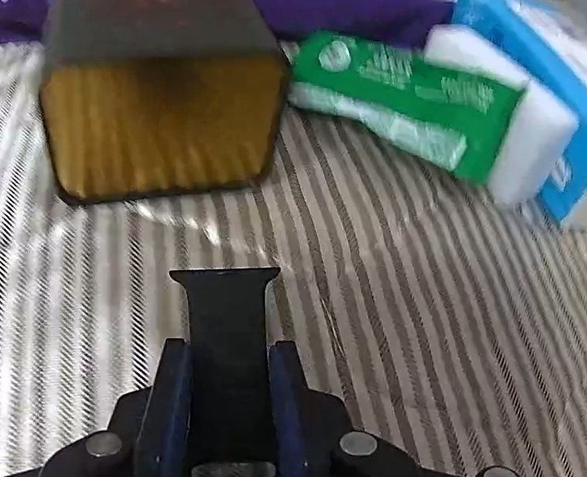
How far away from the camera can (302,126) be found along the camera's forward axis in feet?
0.711

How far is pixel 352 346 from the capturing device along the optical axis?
15.4cm

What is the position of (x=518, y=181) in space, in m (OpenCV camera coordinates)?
(0.105, -0.026, 0.200)

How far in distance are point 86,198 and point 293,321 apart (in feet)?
0.283

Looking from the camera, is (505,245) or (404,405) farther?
(505,245)

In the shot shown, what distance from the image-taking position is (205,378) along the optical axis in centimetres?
11.6

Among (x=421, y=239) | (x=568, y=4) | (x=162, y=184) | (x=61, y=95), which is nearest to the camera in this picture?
(x=61, y=95)

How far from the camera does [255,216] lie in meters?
0.177

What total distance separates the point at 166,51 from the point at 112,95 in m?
0.021

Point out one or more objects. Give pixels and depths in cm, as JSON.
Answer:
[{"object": "green wipes pack", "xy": [404, 93], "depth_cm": 20.3}, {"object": "black watch strap", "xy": [231, 339], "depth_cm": 12.2}, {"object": "white sponge block", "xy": [519, 116], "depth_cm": 18.2}]

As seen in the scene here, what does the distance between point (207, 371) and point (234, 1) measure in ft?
0.402

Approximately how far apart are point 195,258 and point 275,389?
0.073m

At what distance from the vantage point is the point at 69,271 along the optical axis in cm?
14.6

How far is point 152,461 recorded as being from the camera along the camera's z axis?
0.072 metres

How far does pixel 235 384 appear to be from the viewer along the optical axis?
0.376ft

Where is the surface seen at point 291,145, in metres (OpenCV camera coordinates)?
(0.000, -0.041, 0.207)

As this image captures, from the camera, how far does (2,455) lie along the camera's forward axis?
106 mm

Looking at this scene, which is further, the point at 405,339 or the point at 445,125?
the point at 445,125
